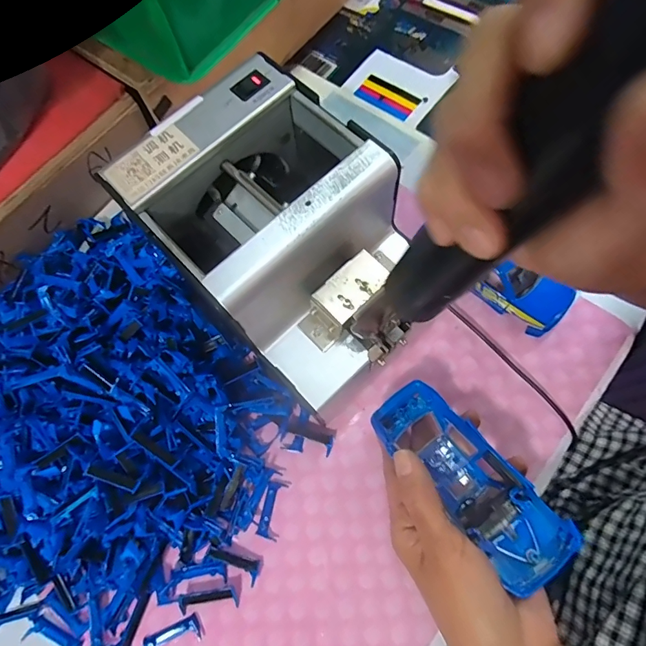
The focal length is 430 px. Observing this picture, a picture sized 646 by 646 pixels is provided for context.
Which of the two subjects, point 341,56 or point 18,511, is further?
point 341,56

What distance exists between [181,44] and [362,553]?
1.232 ft

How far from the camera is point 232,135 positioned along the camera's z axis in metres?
0.251

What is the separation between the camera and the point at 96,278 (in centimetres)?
34.6

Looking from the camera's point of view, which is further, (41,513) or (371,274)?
(41,513)

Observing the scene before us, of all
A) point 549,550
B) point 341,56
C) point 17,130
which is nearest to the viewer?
point 549,550

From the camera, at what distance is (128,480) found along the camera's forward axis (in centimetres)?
28.5

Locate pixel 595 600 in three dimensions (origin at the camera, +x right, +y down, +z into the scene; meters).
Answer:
(0.210, 0.213, 0.331)

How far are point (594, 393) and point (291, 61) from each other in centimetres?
42.1

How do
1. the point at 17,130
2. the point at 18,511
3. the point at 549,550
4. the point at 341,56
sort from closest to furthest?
the point at 549,550, the point at 18,511, the point at 17,130, the point at 341,56

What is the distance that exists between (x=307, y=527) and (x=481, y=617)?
12.6 cm

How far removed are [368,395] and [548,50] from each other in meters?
0.262

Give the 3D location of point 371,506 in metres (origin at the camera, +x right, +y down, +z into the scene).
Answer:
(0.035, 0.131, 0.310)

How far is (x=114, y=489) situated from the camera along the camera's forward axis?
0.288 metres

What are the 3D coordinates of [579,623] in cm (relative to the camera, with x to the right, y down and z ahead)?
(19.9, 23.3, 33.5)

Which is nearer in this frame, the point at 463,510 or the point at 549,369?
the point at 463,510

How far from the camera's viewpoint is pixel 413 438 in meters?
0.316

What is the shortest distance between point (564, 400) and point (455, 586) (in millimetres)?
166

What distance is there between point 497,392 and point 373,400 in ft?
0.312

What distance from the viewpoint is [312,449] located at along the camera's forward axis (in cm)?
32.3

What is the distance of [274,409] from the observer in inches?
12.71

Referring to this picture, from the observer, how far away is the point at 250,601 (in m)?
0.294

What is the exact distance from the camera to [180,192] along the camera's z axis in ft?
0.819
